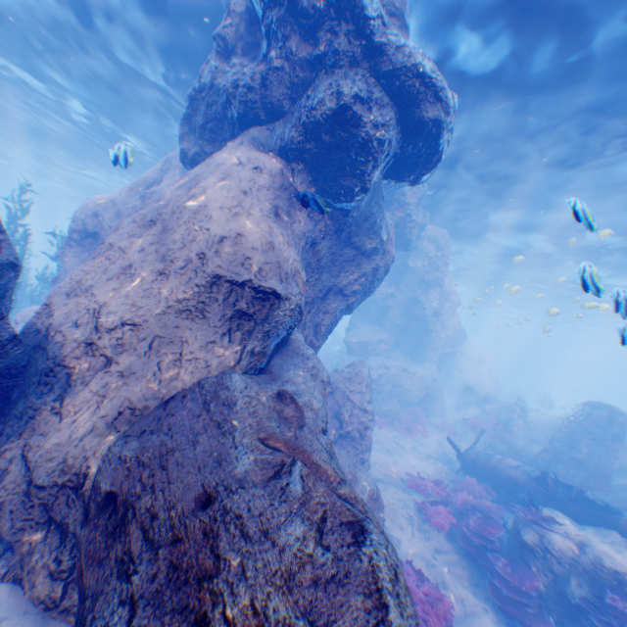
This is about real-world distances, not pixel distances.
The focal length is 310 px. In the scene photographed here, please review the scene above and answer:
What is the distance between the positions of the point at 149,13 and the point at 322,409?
1272 cm

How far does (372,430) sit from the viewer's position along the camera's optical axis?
17.0 metres

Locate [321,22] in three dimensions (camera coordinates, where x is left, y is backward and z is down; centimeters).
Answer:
(-16, -608, -565)

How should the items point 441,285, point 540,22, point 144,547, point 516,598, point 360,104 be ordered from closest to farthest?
point 144,547 → point 360,104 → point 540,22 → point 516,598 → point 441,285

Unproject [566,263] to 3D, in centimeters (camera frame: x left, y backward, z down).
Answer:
(-1787, -2212, -356)

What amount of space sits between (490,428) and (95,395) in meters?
22.1

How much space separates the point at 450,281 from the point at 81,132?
25764 mm

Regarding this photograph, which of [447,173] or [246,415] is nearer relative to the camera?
[246,415]

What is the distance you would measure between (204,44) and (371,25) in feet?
23.9

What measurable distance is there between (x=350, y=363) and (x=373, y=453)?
4.95 m

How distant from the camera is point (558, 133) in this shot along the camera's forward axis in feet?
35.1

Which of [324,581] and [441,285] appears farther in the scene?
[441,285]

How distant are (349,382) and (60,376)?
29.3ft

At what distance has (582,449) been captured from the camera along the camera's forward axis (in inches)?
523

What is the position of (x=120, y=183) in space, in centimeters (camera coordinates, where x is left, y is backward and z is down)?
(1666, -2700, -1118)

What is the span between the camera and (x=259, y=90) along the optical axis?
696cm

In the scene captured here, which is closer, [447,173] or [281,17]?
[281,17]

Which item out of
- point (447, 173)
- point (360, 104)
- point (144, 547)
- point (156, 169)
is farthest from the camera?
point (447, 173)

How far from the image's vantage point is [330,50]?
6152 millimetres

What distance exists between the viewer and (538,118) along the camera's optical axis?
10242 mm

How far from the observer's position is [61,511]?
3.65 metres

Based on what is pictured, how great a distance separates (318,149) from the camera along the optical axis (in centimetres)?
695

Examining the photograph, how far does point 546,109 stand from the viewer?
9.84 meters
